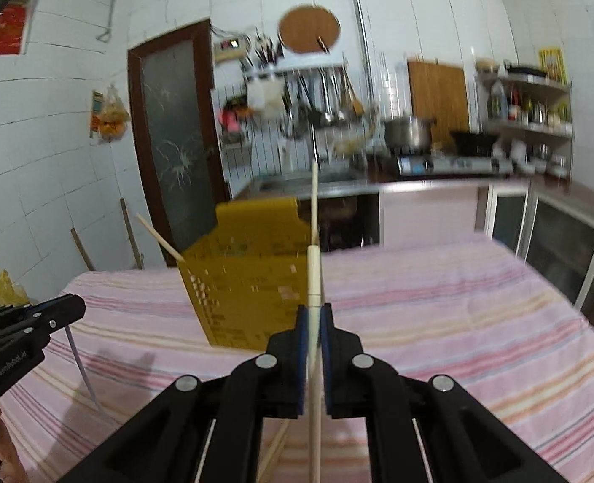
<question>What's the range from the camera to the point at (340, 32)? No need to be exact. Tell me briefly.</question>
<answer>The point at (340, 32) sits 118 centimetres from the camera.</answer>
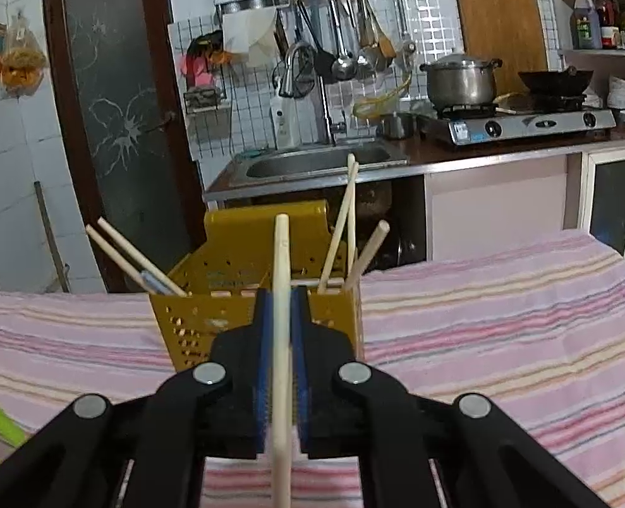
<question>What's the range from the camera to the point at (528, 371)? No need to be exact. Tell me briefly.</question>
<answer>The point at (528, 371) sits 30 centimetres from the camera.</answer>
